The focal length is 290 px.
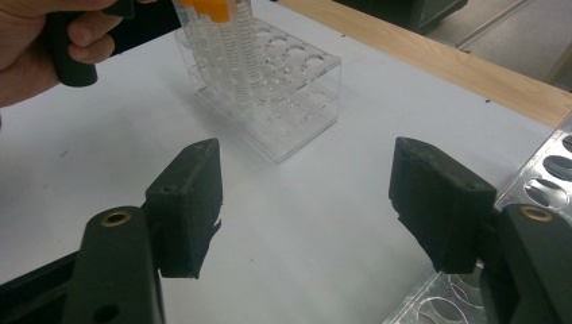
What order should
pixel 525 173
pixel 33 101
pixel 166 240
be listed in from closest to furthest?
pixel 166 240 → pixel 525 173 → pixel 33 101

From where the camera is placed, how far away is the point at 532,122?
0.916 ft

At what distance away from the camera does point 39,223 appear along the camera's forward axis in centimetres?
24.7

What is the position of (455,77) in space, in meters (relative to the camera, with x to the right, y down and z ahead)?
(0.211, -0.105, 0.362)

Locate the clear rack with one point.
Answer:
[290, 101]

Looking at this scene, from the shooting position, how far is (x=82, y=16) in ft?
0.631

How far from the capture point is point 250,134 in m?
0.295

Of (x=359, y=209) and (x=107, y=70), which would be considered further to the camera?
(x=107, y=70)

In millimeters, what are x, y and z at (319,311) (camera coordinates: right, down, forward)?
(22, 98, 192)

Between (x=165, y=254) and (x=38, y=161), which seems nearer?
(x=165, y=254)

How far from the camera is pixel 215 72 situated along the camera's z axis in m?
0.268

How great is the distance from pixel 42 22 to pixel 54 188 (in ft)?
0.506

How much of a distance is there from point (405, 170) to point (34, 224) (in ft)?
0.981

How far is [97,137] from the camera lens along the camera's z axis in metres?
0.310

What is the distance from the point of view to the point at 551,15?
1749mm

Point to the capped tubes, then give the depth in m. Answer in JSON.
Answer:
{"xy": [221, 34], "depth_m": 0.226}

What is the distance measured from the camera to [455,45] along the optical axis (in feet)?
5.280

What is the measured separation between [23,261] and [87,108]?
0.602ft

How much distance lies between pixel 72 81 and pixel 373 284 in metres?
0.262
